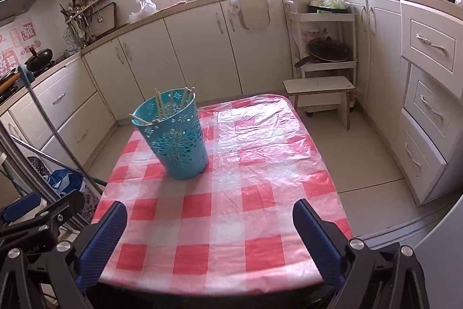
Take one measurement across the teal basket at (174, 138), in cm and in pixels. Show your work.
True size ≈ 10.6 cm
Edges: (153, 152), (199, 120)
Size in the image = √((199 − 153)² + (152 − 120)²) = 56 px
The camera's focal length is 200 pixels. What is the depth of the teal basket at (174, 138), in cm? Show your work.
Distance from the camera = focal length × true size ÷ size in the image = 200 × 10.6 ÷ 56 = 37.9 cm
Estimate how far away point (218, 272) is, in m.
0.261
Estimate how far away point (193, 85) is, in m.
1.414
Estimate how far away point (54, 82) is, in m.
1.047
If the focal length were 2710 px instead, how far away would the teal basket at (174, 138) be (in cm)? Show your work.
Distance from the camera = focal length × true size ÷ size in the image = 2710 × 10.6 ÷ 56 = 513.0 cm
